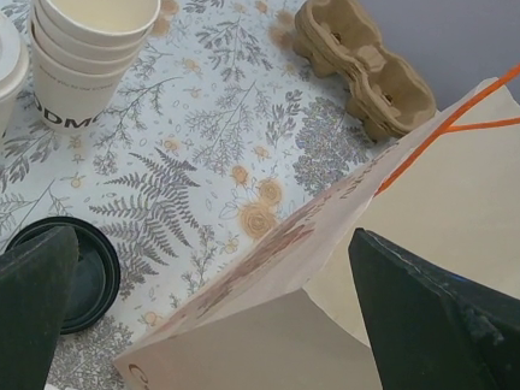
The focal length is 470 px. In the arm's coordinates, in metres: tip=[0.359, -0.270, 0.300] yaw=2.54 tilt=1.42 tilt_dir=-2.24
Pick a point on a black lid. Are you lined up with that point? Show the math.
Black lid: at (98, 271)
Spot straight below the gripper: (77, 369)
Offset right in the picture ≈ 0.002 m
Offset up in the picture ≈ 0.074 m
Picture right, in the arm's axes = (cos(yaw), sin(yaw)) = (cos(2.54), sin(2.54)) = (-0.824, 0.566)
Picture up, in the arm's axes = (-sin(yaw), cos(yaw)) = (-0.566, -0.824)
Move = offset right × picture right + offset up × picture up = 0.002 × (-0.824, 0.566) + 0.074 × (-0.566, -0.824) = (-0.044, -0.060) m
Goal = tip + move = (0.359, -0.270) + (-0.044, -0.060) = (0.315, -0.330) m
Length of the move = √((-0.044)² + (-0.060)²) = 0.074 m
Lined up (within 0.02 m)? 0.074 ≥ 0.02, so no
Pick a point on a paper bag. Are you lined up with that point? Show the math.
Paper bag: at (258, 376)
Spot straight below the gripper: (77, 369)
Offset right in the picture ≈ 0.061 m
Offset up in the picture ≈ -0.025 m
Picture right, in the arm's axes = (cos(yaw), sin(yaw)) = (cos(2.54), sin(2.54)) = (-0.824, 0.566)
Picture up, in the arm's axes = (-sin(yaw), cos(yaw)) = (-0.566, -0.824)
Move = offset right × picture right + offset up × picture up = 0.061 × (-0.824, 0.566) + (-0.025) × (-0.566, -0.824) = (-0.036, 0.055) m
Goal = tip + move = (0.359, -0.270) + (-0.036, 0.055) = (0.323, -0.215) m
Length of the move = √((-0.036)² + 0.055²) = 0.066 m
Lined up (within 0.02 m)? 0.066 ≥ 0.02, so no
